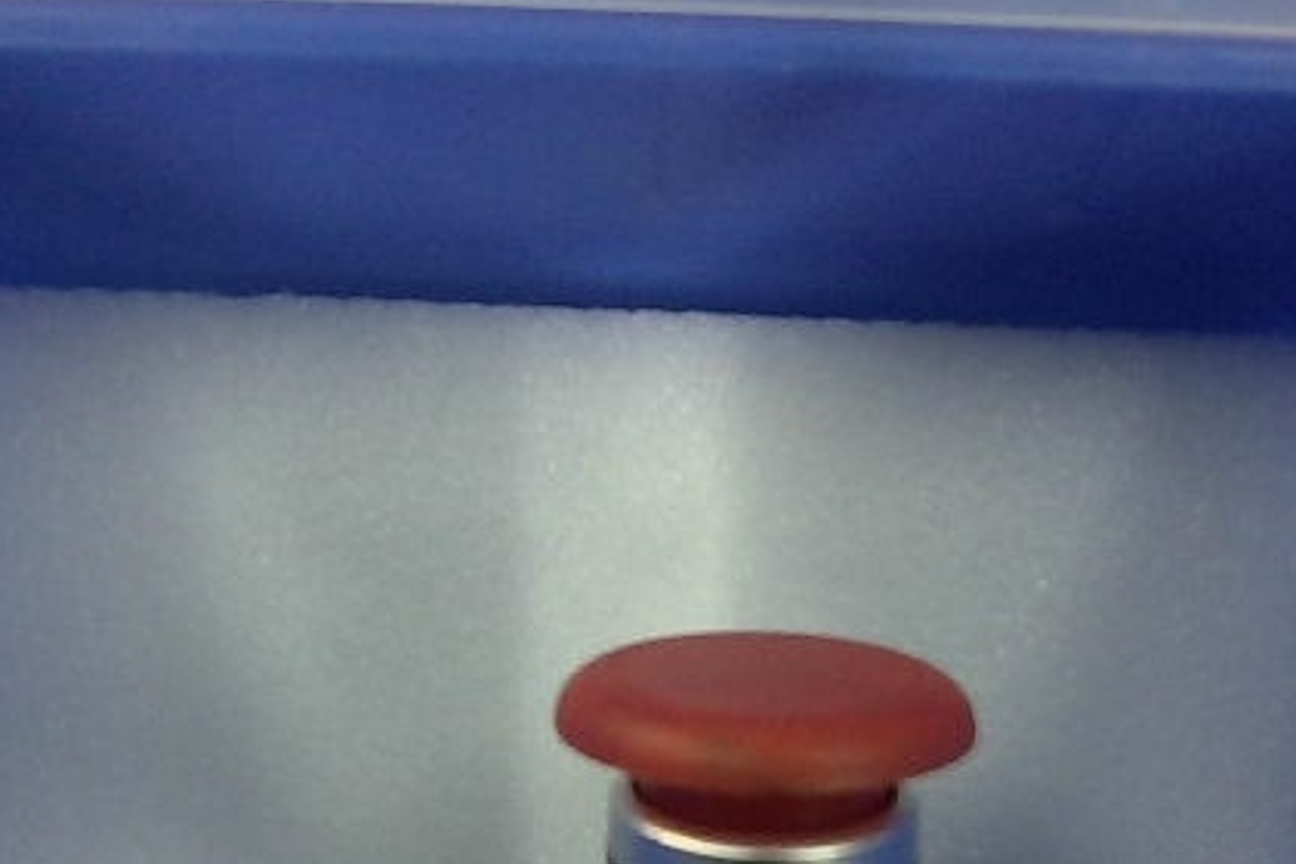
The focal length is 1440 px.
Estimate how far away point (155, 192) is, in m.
0.15
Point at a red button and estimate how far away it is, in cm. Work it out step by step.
Location: (745, 735)
Edge pixels: (563, 735), (973, 735)
Span in the image = 973 - 563 = 410 px
Physical span ≈ 3.9 cm
Depth = focal length · physical span / span in the image = 1440 · 3.9 / 410 = 13.7 cm
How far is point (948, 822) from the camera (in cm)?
17.9
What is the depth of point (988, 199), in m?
0.15
